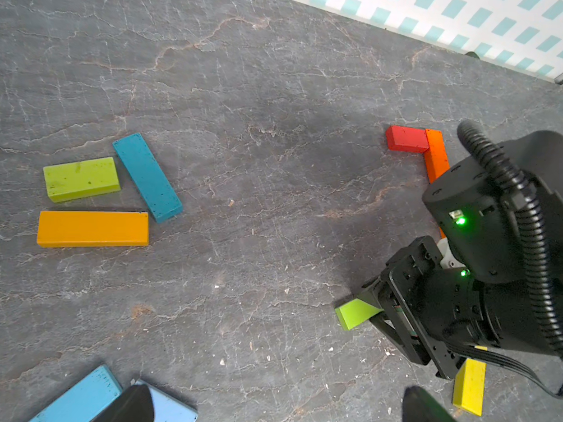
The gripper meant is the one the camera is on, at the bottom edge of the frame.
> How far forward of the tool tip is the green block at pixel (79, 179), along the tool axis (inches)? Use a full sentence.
For the fingertips to be even with the green block at pixel (79, 179), the arm must advance 8.5in.
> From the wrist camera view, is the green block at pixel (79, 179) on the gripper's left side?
Yep.
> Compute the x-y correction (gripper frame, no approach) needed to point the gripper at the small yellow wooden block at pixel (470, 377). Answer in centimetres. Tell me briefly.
The gripper should go 23.0cm to the right and 21.2cm down.
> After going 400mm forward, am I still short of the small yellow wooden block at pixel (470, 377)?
Nope.
